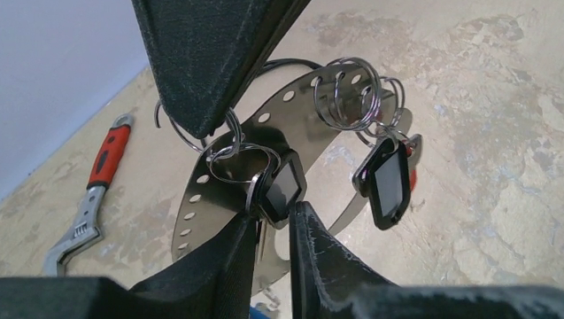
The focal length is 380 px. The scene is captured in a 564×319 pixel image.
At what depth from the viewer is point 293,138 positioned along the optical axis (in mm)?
151

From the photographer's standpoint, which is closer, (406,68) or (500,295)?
(500,295)

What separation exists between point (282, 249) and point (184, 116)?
0.097 m

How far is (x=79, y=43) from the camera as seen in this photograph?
0.615 metres

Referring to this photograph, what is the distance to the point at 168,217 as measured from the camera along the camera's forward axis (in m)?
0.446

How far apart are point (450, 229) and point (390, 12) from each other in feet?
1.150

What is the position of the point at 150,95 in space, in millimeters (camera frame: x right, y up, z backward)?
(-210, 103, -615)

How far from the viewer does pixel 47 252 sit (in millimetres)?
477

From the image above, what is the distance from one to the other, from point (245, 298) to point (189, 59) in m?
0.061

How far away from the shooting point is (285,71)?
53.9cm

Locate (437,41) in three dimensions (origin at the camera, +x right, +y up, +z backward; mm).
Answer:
(202, 153, -477)

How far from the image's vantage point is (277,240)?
0.169 meters

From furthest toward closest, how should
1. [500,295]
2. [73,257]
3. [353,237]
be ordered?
[73,257] > [353,237] > [500,295]

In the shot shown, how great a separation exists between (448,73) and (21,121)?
24.21 inches

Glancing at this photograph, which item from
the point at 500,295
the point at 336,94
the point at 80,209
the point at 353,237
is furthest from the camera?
the point at 80,209

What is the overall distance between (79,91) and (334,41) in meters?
0.428

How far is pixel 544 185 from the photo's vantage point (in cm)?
32.5

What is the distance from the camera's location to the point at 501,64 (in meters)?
0.421

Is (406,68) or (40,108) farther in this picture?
(40,108)

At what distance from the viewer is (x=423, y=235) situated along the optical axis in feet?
1.101

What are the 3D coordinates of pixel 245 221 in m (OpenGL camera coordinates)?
(-0.011, -0.019, -0.120)

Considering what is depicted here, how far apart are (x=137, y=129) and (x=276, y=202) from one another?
18.62 inches

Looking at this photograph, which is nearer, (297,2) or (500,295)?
(500,295)
